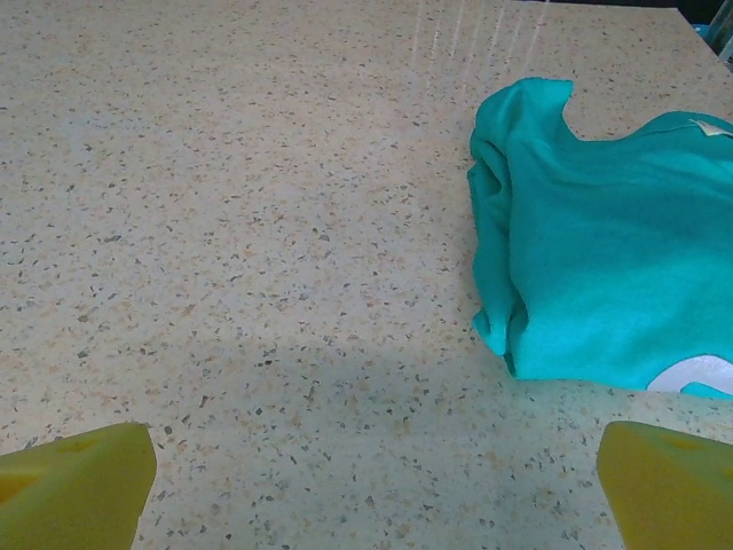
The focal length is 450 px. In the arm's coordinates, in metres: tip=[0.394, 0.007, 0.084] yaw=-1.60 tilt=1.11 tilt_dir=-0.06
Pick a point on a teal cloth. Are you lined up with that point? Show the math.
Teal cloth: at (604, 260)
Going straight down, the gripper lands at: (361, 512)
Gap right in the picture ~ 0.082 m
Gap up in the picture ~ 0.071 m
Picture right, in the arm's axes = (cos(yaw), sin(yaw)) = (cos(-1.60), sin(-1.60)) = (-0.029, -1.000)
Picture up, in the arm's axes = (-sin(yaw), cos(yaw)) = (1.000, -0.029)
Move = gap right * picture right + gap up * picture up = 0.082 * (-0.029, -1.000) + 0.071 * (1.000, -0.029) = (0.069, -0.084) m
New position = tip + move = (0.394, 0.007) + (0.069, -0.084) = (0.463, -0.077) m
Length of the move = sqrt(0.069**2 + (-0.084)**2) = 0.109 m
Lined up (within 0.02 m)? 0.109 >= 0.02, so no
